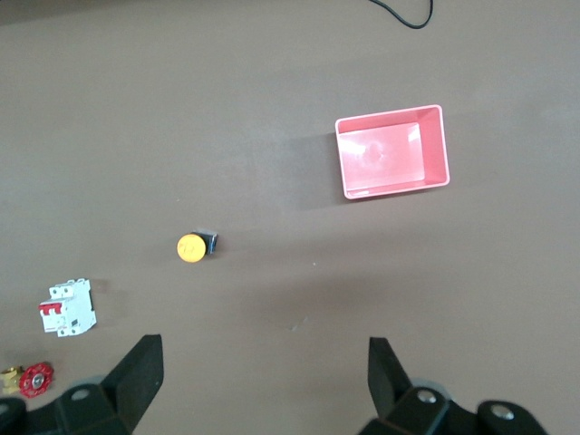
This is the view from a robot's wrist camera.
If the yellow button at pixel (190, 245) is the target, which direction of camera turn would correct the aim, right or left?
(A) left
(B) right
A
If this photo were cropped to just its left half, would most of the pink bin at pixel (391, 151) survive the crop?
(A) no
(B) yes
A
